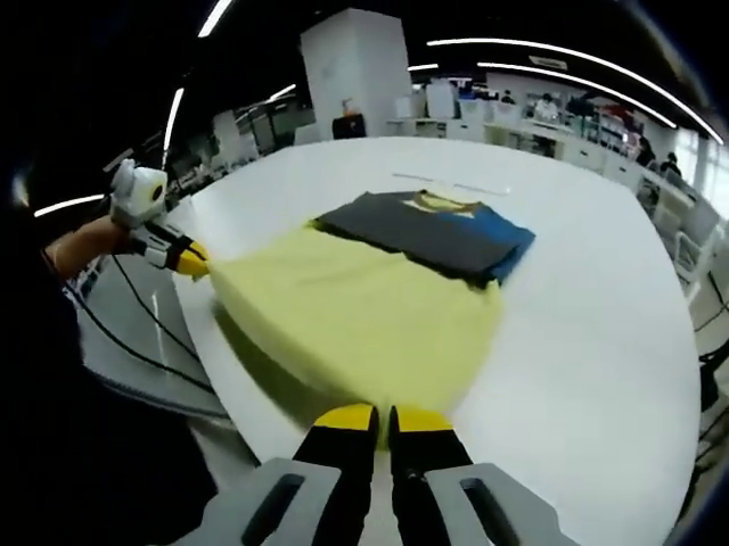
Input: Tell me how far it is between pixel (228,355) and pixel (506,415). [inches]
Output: From pixel (228,355) to pixel (506,415) it is 11.4 in.
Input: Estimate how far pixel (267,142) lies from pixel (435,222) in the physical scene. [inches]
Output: Pixel (435,222) and pixel (267,142) sit about 207.4 in from each other.
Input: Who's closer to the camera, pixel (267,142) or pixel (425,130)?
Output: Between pixel (425,130) and pixel (267,142), the nearer to the camera turns out to be pixel (425,130).
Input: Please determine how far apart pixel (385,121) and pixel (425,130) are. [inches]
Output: Measured in 3D, the distance from pixel (385,121) to pixel (425,130) is 20.6 in.
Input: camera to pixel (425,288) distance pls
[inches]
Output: Seen from the camera, pixel (425,288) lies at a depth of 9.9 in.
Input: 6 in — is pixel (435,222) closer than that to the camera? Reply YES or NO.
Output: NO.
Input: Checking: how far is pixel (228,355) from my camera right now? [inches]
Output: Looking through the camera, pixel (228,355) is about 9.4 in away.
